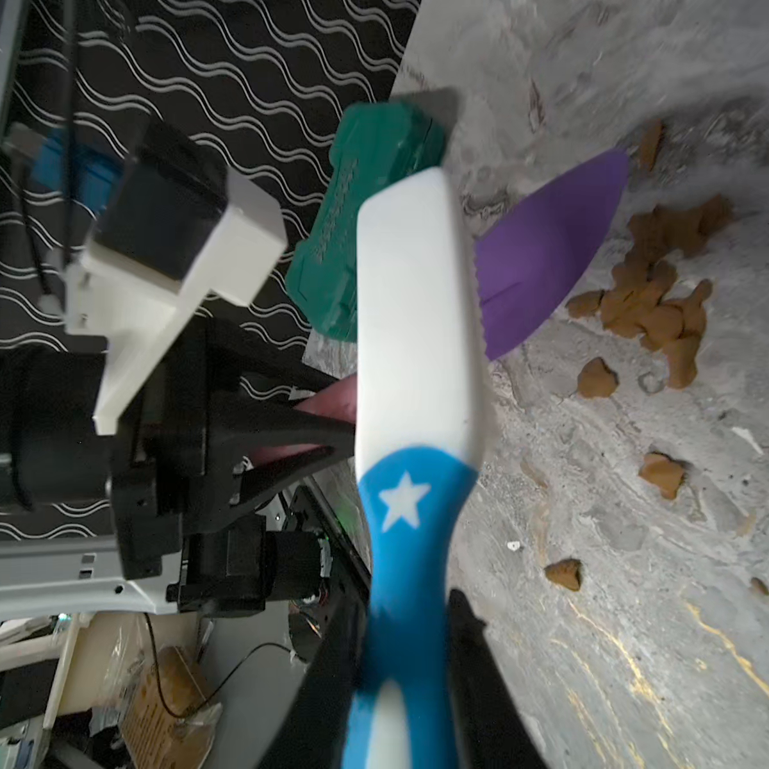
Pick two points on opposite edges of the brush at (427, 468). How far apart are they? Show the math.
Real size ≈ 2.9 cm
Edge pixels: (355, 467), (478, 470)
Apparent size = √((478 − 355)² + (470 − 467)²) = 123 px
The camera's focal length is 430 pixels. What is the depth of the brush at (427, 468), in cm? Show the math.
Depth = focal length × real size / apparent size = 430 × 2.9 / 123 = 10.1 cm
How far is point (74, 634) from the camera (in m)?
0.598
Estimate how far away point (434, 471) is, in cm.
9.3
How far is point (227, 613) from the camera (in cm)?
38.3
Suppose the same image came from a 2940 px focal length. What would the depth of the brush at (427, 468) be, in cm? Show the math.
Depth = focal length × real size / apparent size = 2940 × 2.9 / 123 = 69.3 cm
